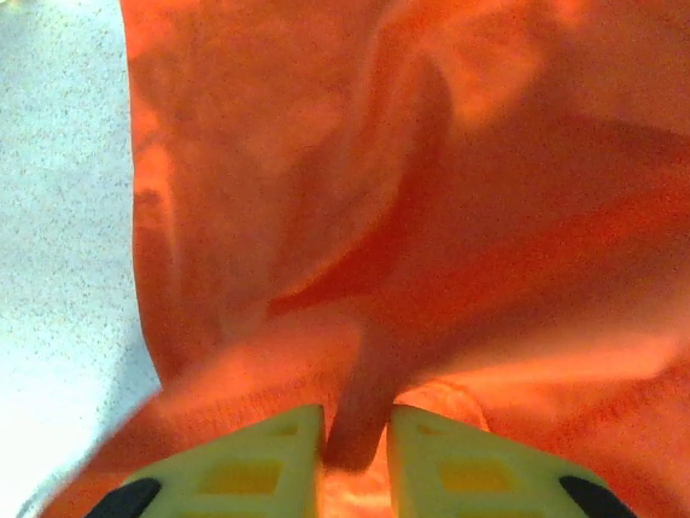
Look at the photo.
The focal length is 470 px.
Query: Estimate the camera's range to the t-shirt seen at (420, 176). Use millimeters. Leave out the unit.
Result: 230
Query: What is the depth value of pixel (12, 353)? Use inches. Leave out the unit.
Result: 20.0
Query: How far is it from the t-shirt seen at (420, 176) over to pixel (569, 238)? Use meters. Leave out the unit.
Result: 0.074
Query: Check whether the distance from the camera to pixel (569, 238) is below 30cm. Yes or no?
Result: Yes.
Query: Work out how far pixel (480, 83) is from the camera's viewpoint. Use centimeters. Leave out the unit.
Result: 21.5
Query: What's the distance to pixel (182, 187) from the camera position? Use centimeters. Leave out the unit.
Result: 33.9
